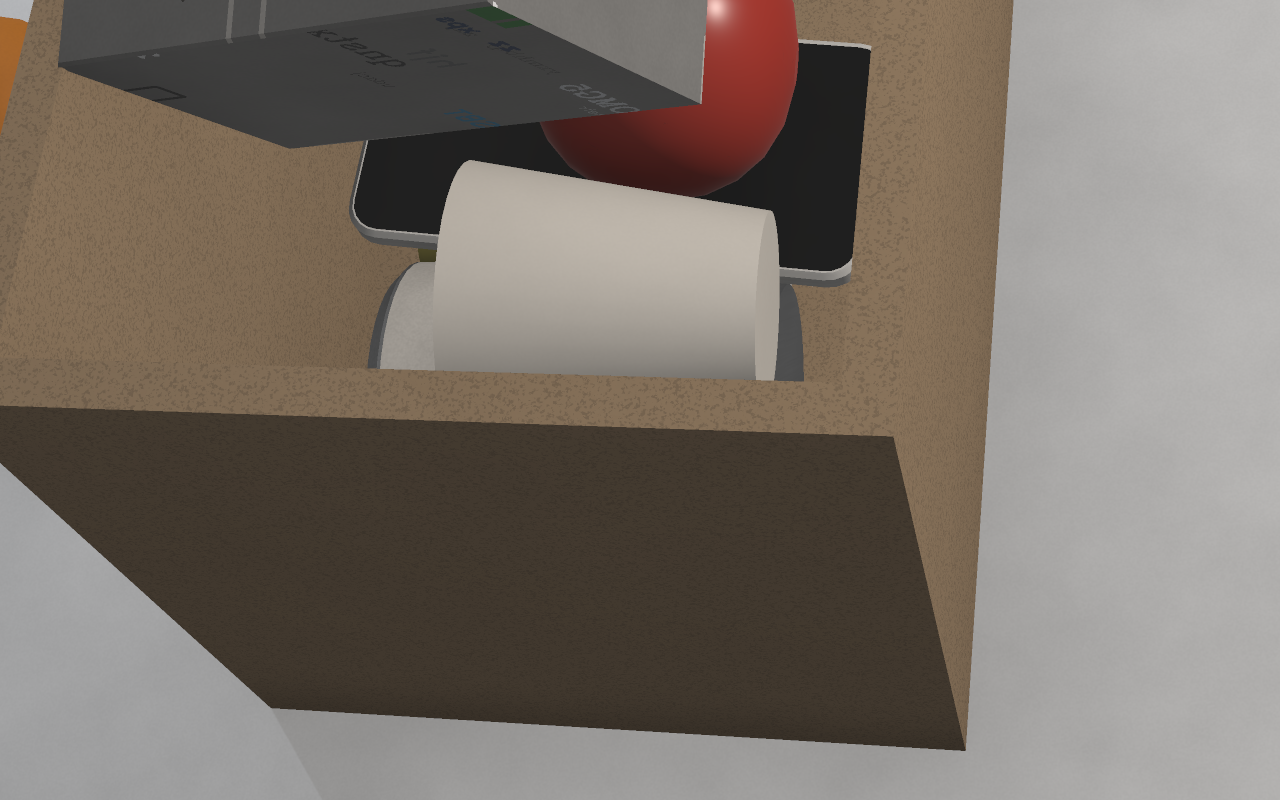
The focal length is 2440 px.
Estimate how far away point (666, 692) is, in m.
0.64
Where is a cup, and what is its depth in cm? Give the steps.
Pixel: (601, 280)
Endpoints: (435, 264), (778, 275)
Apparent size = √((778 - 435)² + (275 - 264)²) = 343 px
Physical size ≈ 8.7 cm
Depth = focal length · physical size / apparent size = 2440 · 8.7 / 343 = 61.9 cm
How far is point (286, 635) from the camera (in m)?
0.64
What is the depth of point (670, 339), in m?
0.58
